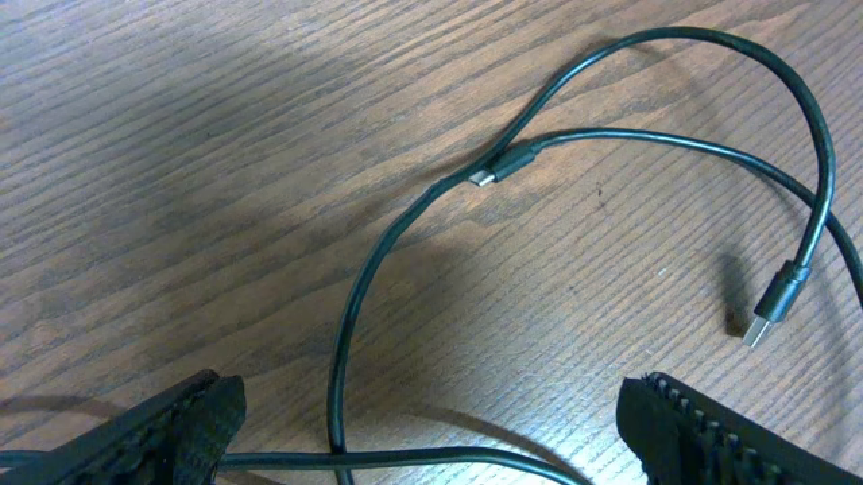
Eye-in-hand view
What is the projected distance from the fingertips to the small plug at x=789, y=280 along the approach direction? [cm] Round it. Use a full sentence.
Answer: Along the tool axis, the small plug at x=789, y=280 sits beyond the tool tip by 7 centimeters.
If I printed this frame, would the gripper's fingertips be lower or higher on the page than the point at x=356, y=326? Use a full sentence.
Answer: In the frame, the gripper's fingertips appear lower than the point at x=356, y=326.
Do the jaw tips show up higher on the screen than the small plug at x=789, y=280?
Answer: No.
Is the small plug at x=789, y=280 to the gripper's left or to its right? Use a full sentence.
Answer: With respect to the fingers, the small plug at x=789, y=280 is located on the right.
